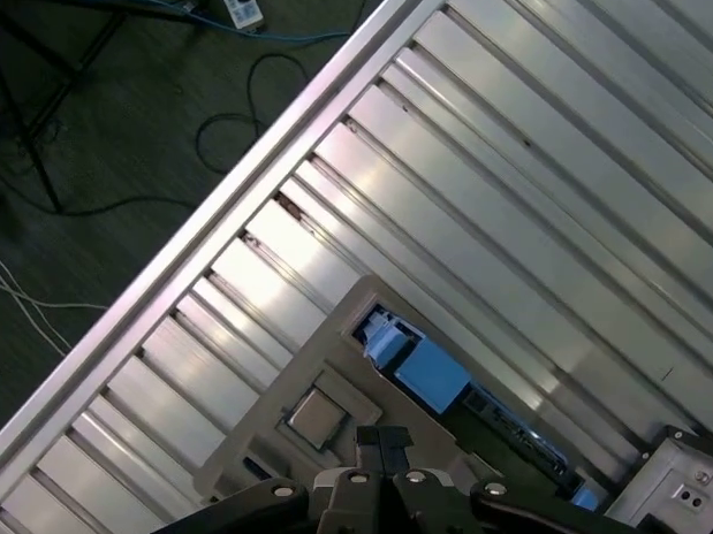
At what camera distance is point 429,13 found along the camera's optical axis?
1.179 ft

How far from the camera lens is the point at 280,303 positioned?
350mm

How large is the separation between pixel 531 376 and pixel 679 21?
0.31 metres

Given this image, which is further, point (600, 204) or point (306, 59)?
point (306, 59)

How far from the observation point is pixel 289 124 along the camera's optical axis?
0.35m

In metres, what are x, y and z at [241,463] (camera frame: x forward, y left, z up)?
(0.311, 0.079, -0.135)

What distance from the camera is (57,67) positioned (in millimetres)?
1108

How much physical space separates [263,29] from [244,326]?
1104 mm

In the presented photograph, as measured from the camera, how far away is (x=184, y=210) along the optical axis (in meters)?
1.18

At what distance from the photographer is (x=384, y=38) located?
14.15 inches

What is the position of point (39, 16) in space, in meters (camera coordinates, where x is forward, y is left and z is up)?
(1.159, 0.816, 0.646)

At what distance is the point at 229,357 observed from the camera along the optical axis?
34.7cm

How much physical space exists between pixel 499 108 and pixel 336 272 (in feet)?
0.59

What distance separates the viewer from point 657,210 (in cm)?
35.9

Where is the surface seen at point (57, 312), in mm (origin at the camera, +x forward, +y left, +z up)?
(1169, 781, -119)

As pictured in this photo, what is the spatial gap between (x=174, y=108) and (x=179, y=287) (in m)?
1.00

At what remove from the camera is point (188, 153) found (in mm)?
1186

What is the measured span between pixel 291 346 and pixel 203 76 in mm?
1073

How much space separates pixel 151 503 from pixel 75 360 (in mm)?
123

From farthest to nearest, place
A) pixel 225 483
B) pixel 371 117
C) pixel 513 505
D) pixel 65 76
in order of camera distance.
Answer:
pixel 65 76 > pixel 371 117 > pixel 225 483 > pixel 513 505

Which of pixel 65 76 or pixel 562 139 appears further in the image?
pixel 65 76

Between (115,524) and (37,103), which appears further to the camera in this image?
(37,103)

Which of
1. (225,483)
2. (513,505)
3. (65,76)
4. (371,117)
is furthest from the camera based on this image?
(65,76)
